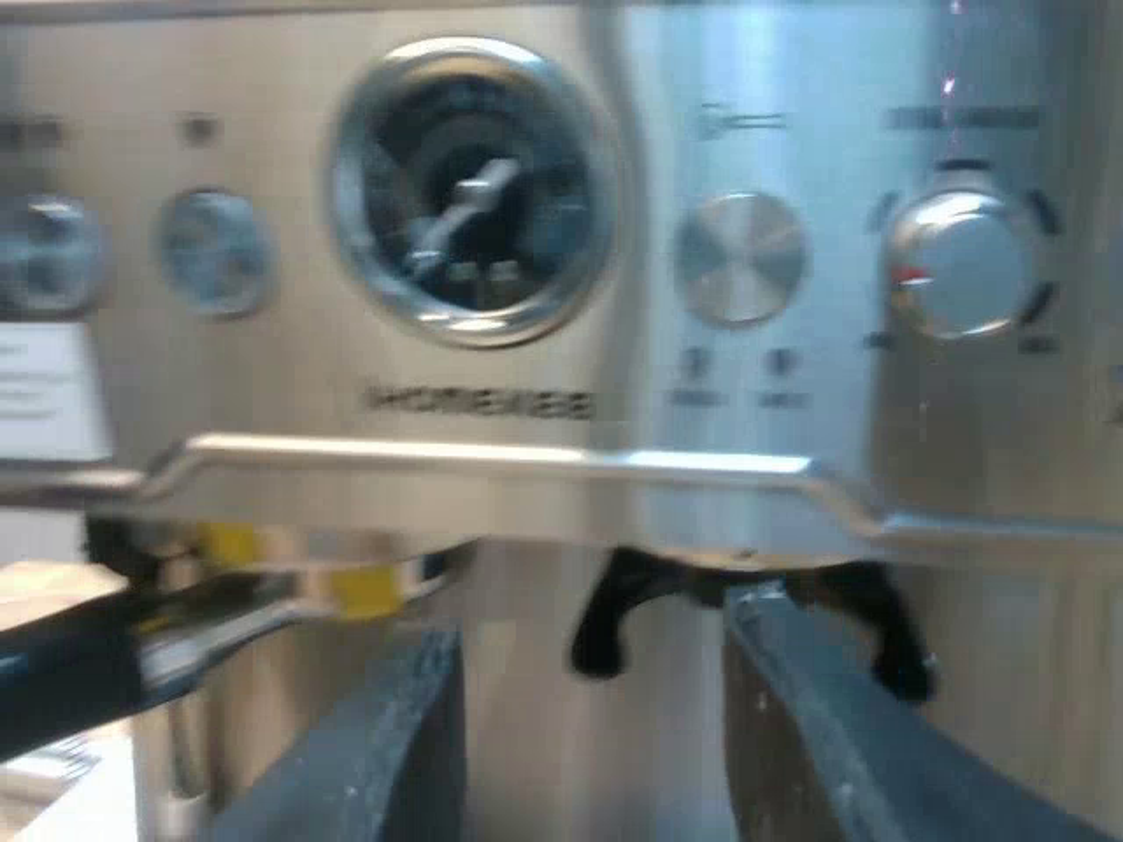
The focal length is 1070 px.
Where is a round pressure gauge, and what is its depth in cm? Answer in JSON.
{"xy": [465, 192], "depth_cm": 17.2}
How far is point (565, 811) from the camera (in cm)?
32.5
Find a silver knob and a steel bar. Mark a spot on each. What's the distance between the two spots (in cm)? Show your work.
Silver knob: at (958, 262), depth ≈ 15.5 cm
Steel bar: at (527, 465), depth ≈ 18.0 cm
Difference in the image plane ≈ 7.0 cm
Depth difference = 18.0 − 15.5 = 2.5 cm
Straight-line distance = √(difference in the image plane² + depth difference²) = √(7.0² + 2.5²) = 7.4 cm
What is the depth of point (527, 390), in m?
0.177
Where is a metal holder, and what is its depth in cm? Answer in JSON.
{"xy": [211, 641], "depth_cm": 21.8}
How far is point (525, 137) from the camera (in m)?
0.167
